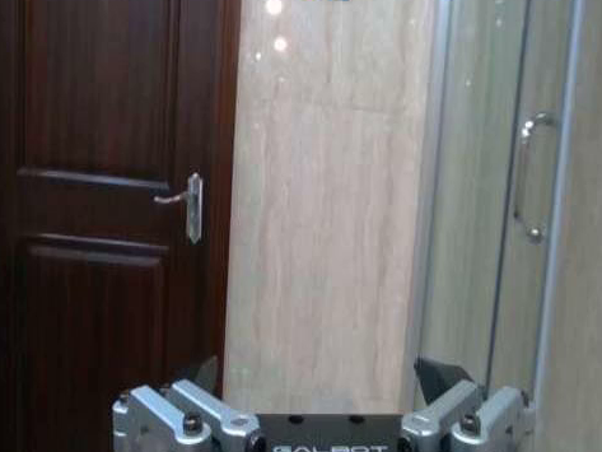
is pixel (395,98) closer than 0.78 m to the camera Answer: No.
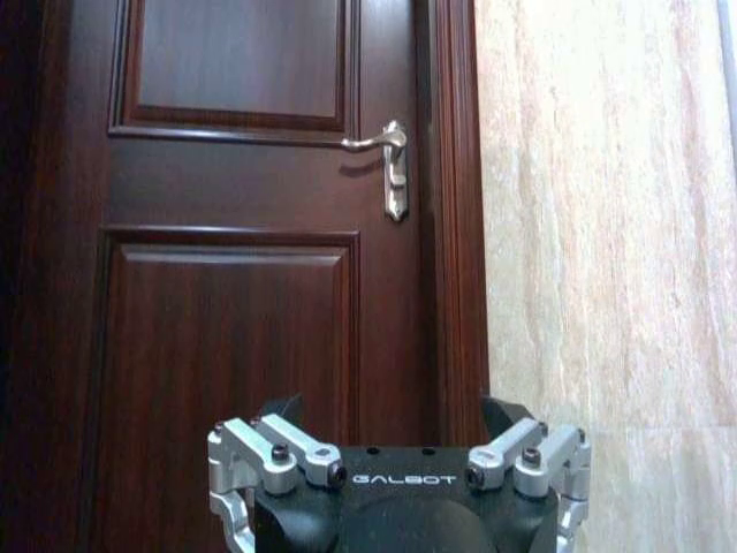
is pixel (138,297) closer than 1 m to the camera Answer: Yes.
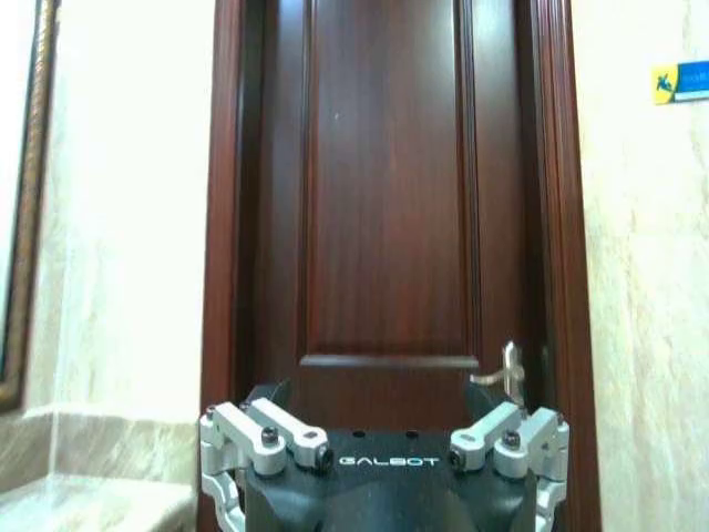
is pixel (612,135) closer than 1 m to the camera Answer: Yes.
